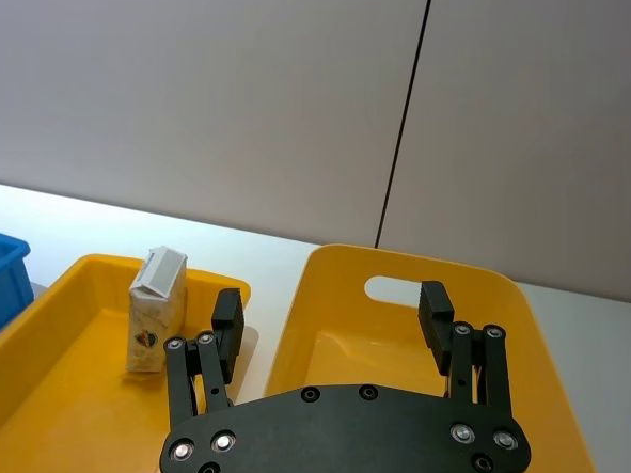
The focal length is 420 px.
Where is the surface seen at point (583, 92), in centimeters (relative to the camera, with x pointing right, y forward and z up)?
(27.5, 42.7, 14.8)

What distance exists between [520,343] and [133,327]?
32.8cm

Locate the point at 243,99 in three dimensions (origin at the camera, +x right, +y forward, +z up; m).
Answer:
(-0.086, 0.504, 0.165)

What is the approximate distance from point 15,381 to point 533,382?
421 mm

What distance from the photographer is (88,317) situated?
17.10 inches

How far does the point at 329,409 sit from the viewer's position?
0.368 feet

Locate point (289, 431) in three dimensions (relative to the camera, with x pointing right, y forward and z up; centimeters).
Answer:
(-0.7, 10.7, -5.0)

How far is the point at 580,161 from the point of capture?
467mm

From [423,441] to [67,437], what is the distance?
0.350 metres

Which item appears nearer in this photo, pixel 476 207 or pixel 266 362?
pixel 266 362

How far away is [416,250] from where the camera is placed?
0.589 metres

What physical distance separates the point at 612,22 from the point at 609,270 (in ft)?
0.993

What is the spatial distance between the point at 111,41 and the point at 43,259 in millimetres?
278

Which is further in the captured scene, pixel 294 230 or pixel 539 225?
pixel 294 230

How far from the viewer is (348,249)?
0.405m

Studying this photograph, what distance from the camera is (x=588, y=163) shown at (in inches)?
18.33

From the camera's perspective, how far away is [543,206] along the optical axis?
507mm

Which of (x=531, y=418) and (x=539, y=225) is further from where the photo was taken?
(x=539, y=225)

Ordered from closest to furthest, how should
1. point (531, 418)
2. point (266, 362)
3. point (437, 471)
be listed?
point (437, 471) → point (531, 418) → point (266, 362)

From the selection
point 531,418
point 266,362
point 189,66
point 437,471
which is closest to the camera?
point 437,471

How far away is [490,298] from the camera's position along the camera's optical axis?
1.296ft

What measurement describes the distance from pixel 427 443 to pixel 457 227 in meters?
0.484

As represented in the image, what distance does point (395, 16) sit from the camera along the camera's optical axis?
422 mm
